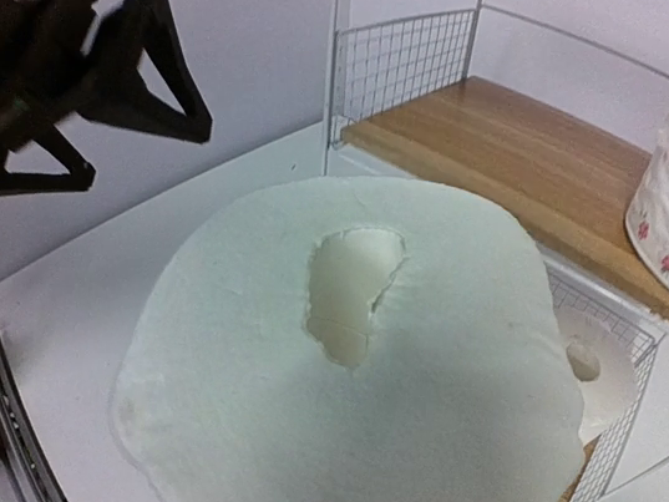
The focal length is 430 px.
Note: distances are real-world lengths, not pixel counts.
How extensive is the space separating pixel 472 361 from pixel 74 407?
1.453 ft

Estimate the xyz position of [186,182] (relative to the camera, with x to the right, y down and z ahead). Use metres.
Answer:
(-0.238, -0.110, 0.654)

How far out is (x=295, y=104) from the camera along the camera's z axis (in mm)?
760

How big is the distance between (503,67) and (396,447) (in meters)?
0.648

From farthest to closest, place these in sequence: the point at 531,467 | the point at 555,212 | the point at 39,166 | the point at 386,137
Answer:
the point at 39,166
the point at 386,137
the point at 555,212
the point at 531,467

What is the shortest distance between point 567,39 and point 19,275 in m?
0.831

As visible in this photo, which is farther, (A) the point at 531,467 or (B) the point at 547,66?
(B) the point at 547,66

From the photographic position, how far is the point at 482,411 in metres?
0.064

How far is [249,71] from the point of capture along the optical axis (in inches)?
25.64

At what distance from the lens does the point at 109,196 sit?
577mm

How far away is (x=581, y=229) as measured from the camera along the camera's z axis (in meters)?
0.207

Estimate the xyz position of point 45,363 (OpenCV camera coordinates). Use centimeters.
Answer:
(-33.1, 12.7, 40.2)

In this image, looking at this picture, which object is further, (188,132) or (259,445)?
(188,132)

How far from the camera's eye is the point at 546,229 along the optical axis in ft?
0.676

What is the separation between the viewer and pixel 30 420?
0.350 m

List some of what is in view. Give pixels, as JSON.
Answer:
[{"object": "white roll", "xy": [354, 363]}]

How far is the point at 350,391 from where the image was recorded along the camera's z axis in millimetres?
68

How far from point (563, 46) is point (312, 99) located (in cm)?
46.3
